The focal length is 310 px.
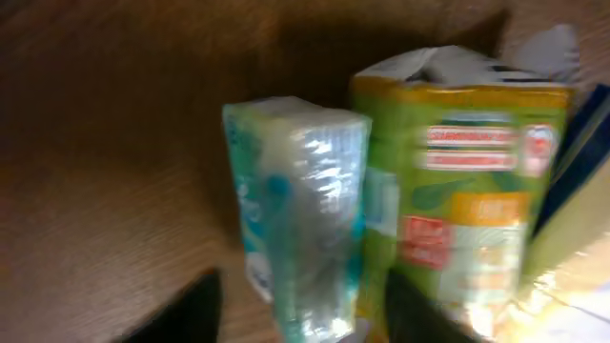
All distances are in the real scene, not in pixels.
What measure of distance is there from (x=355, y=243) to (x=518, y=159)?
4.8 centimetres

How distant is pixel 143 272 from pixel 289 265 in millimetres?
106

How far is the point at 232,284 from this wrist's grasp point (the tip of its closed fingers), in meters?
0.075

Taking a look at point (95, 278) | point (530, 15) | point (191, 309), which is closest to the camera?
point (191, 309)

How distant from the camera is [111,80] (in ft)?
0.401

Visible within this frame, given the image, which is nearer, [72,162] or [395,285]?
[395,285]

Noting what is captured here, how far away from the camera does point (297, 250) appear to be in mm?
84

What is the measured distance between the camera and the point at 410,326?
0.238 feet

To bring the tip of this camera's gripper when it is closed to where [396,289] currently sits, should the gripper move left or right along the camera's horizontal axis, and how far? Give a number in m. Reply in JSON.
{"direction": "right", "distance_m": 0.026}

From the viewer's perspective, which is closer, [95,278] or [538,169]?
[538,169]

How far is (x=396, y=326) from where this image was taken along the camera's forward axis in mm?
82

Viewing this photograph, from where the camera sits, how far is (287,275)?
8.7 cm

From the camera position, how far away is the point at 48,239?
0.149m

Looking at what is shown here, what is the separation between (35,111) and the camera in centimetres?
12.7

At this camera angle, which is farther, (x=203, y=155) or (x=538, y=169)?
(x=203, y=155)

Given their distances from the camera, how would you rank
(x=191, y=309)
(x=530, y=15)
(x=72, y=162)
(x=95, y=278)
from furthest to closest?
(x=95, y=278)
(x=72, y=162)
(x=530, y=15)
(x=191, y=309)

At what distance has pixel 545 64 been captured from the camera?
0.119 meters

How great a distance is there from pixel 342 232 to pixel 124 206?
0.108 metres

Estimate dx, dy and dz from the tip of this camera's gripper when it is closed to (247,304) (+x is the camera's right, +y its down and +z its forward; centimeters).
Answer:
(-2.8, 3.5, 6.6)

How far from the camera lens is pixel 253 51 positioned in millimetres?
118

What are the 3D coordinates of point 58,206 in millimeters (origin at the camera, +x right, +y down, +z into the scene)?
(-113, 17, 142)

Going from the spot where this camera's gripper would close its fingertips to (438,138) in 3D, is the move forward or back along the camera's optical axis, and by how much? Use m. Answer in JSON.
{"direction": "back", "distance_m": 0.019}

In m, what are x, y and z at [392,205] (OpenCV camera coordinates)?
(0.025, 0.010, 0.086)

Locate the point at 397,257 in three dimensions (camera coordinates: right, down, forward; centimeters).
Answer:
(2.8, 2.5, 8.9)

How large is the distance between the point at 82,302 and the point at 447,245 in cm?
18.1

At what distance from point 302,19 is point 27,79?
112 millimetres

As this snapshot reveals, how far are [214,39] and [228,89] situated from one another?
19 mm
